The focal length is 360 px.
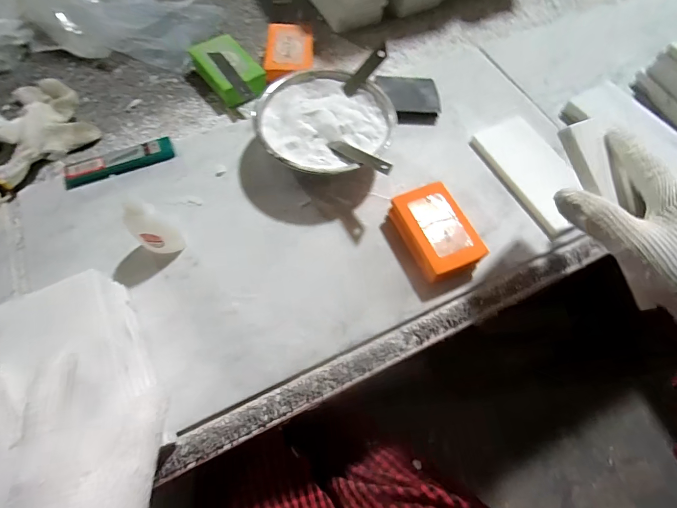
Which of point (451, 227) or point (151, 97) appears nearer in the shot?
point (451, 227)

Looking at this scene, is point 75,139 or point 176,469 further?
point 75,139

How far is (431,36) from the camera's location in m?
0.551

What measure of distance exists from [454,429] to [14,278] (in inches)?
42.75

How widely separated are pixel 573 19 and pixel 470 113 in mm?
308

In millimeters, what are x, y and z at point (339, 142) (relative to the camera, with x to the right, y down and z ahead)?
(1, -119, 390)

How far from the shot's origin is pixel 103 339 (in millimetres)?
269

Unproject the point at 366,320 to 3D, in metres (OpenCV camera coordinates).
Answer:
(0.026, 0.063, 0.345)

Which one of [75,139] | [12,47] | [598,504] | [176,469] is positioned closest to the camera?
[176,469]

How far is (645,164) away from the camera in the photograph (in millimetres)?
271

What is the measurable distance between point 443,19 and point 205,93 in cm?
38.4

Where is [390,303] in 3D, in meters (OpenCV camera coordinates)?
(0.050, 0.048, 0.352)

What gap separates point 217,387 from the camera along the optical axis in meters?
0.313

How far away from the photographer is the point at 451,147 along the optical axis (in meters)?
0.442

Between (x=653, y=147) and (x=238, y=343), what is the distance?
1.765 feet

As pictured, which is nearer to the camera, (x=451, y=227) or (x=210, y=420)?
(x=210, y=420)

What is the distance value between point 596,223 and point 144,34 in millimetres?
608

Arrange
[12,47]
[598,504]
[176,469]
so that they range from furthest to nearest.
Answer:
[598,504], [12,47], [176,469]

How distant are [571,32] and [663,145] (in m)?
0.247

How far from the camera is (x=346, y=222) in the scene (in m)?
0.388

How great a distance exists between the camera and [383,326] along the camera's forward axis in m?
0.345

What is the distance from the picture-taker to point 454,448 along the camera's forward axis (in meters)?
1.054

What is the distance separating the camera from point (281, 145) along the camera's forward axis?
37.6 cm
